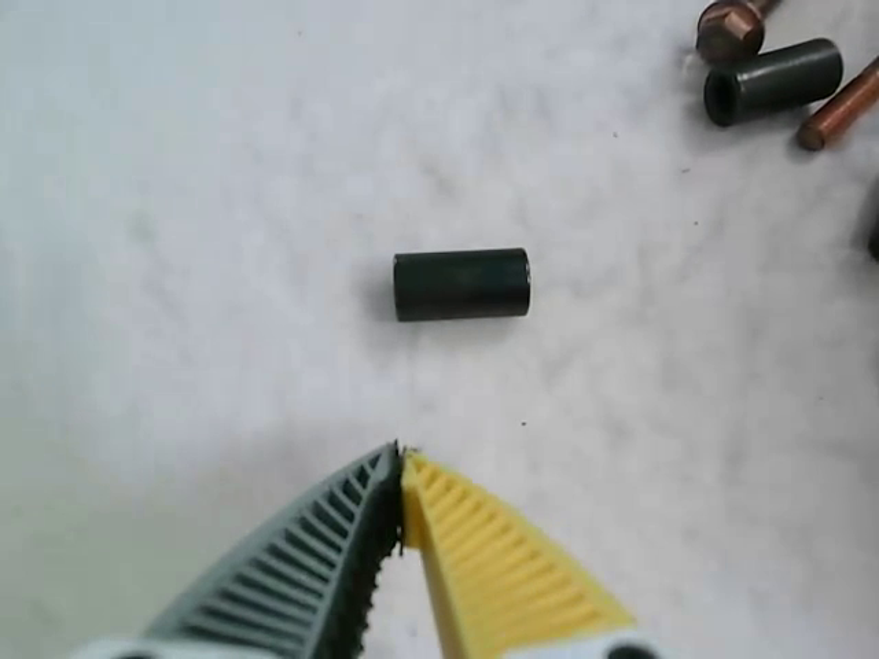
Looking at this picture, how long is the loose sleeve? 3.4 cm.
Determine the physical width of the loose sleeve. 1.7 cm.
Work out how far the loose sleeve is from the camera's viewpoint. 15.2 cm.
